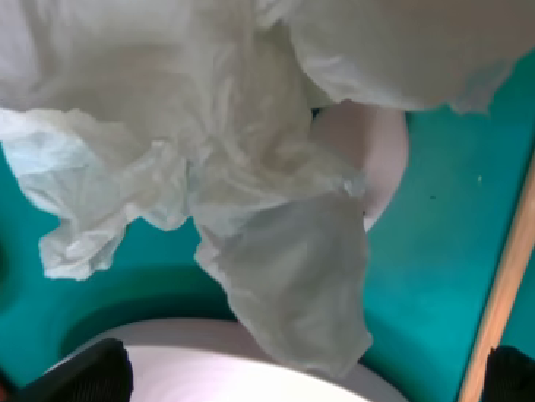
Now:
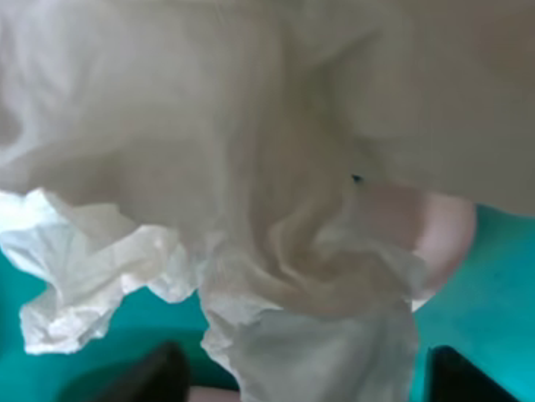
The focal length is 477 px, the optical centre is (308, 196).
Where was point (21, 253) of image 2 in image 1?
[38, 193]
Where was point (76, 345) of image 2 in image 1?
[88, 269]
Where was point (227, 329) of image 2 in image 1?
[215, 241]
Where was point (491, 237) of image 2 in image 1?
[426, 164]
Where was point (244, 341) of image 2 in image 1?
[230, 252]
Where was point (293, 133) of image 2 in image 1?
[261, 65]
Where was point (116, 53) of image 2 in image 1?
[133, 5]
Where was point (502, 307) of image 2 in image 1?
[439, 226]
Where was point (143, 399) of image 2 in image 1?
on the gripper
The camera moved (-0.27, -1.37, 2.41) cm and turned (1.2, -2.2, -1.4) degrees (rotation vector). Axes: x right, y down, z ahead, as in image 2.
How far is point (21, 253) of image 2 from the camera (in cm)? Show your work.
In image 1: (38, 193)
Lens distortion: small
Corrected for the turn = (38, 193) rotated by (-1.2, 2.2, 1.4) degrees = (62, 197)
Shift in y = 197 − 253 = -56 px
Pixels from centre = 197 − 196 = 1 px
Depth = (focal length × move down − pixels from centre × move ahead) ÷ shift = (477 × (-1.37) − 1 × 2.41) ÷ (-56) = (-653.49 − 2.41) ÷ (-56) = -655.9 ÷ (-56) = 11.7 cm
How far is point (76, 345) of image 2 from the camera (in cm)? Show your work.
In image 1: (88, 269)
Lens distortion: small
Corrected for the turn = (88, 269) rotated by (-1.2, 2.2, 1.4) degrees = (107, 273)
Shift in y = 273 − 345 = -72 px
Pixels from centre = 273 − 196 = 77 px
Depth = (focal length × move down − pixels from centre × move ahead) ÷ shift = (477 × (-1.37) − 77 × 2.41) ÷ (-72) = (-653.49 − 185.57) ÷ (-72) = -839.06 ÷ (-72) = 11.7 cm
